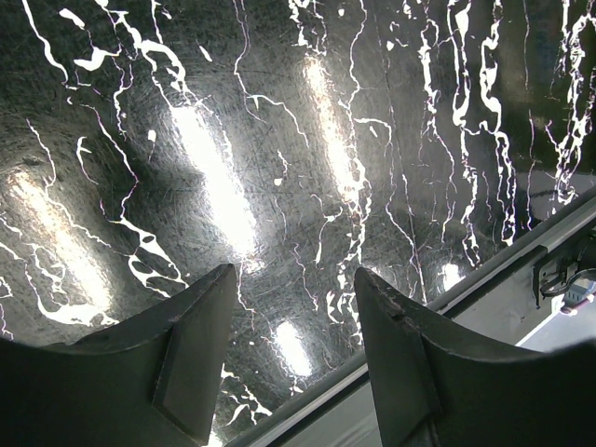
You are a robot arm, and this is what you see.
Q: Is the distance from the camera to point column 421, row 302 smaller than the distance from the camera to point column 378, row 389?
A: nope
Q: Which has the larger depth value, point column 335, row 355 or point column 108, row 43? Tell me briefly.
A: Point column 335, row 355 is further away.
Q: Need depth of point column 446, row 37 from the camera. Tell me briefly.
A: Roughly 11.8 inches from the viewpoint.
Q: how far away is point column 273, row 33 from the camera in this shot
Tell me briefly.
A: Around 9.3 inches.
Q: How far away from the viewer does point column 285, row 409 sit? Tell me briefly.
A: Depth: 13.2 inches.
Q: Could you tell me how far apart point column 421, row 302 and point column 446, row 37 really are? Tell me briefly.
A: I get 9.9 inches.
